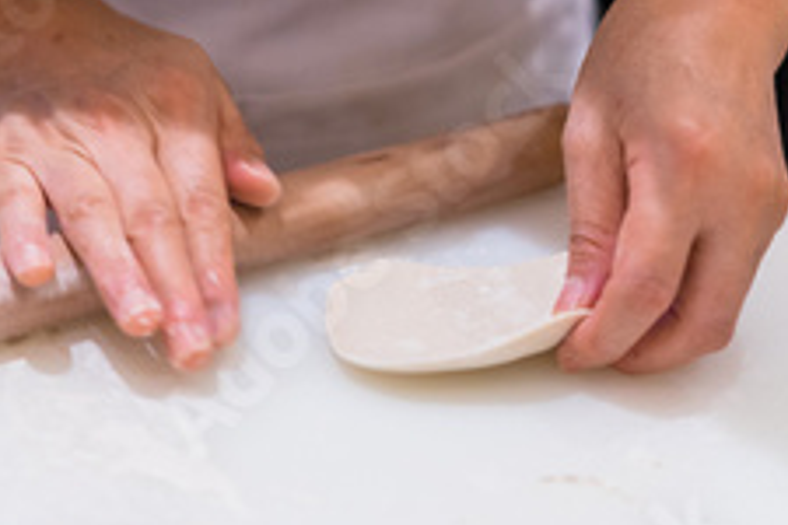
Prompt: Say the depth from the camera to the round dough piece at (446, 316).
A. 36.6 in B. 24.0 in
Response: A.

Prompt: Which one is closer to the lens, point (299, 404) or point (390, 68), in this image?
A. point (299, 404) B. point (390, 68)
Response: A.

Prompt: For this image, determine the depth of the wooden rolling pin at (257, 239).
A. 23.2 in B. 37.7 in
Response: B.

